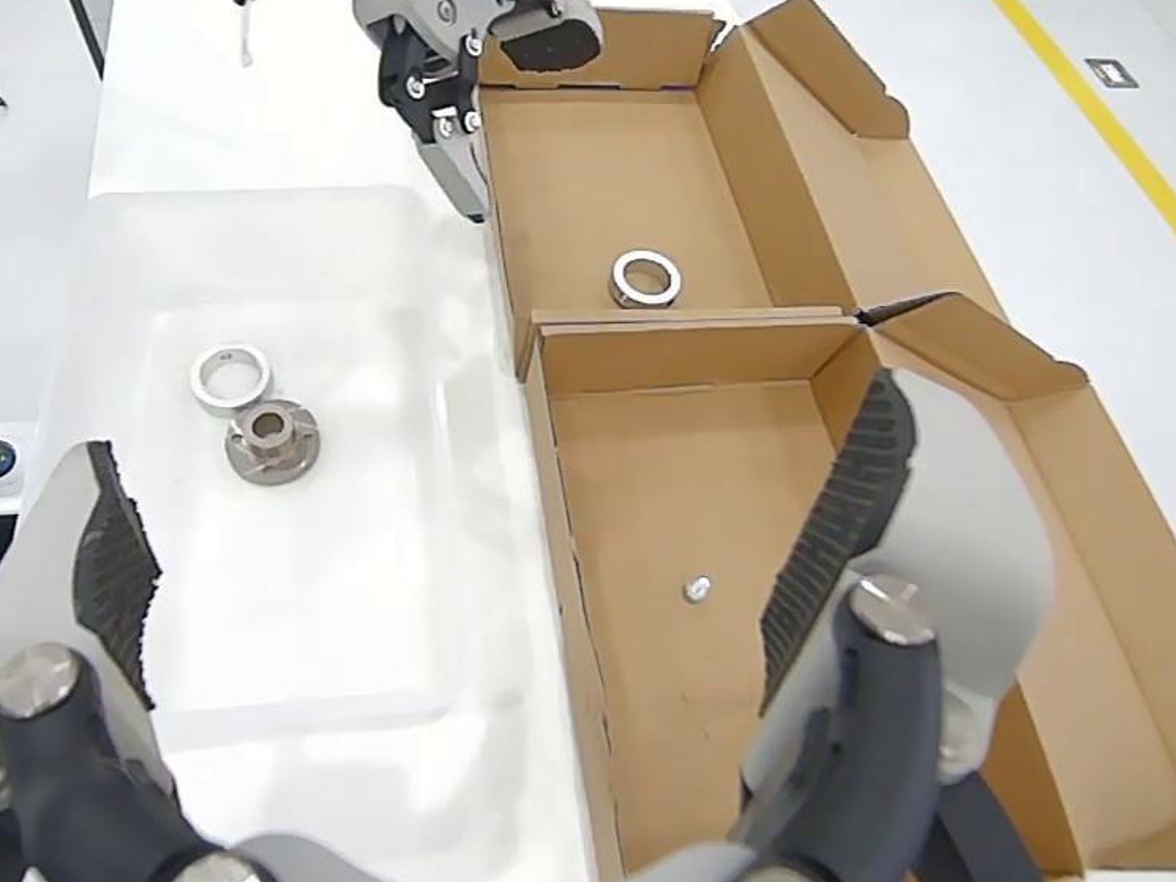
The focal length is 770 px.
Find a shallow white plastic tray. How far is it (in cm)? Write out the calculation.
Position in the image: (303, 608)
Edges: (224, 193), (254, 735)
Size in the image = √((254 - 224)² + (735 - 193)²) = 543 px
Real size ≈ 30.7 cm
Depth = focal length · real size / size in the image = 770 · 30.7 / 543 = 43.5 cm
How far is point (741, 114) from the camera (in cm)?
62.6
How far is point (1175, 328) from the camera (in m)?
1.576
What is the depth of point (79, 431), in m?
0.459
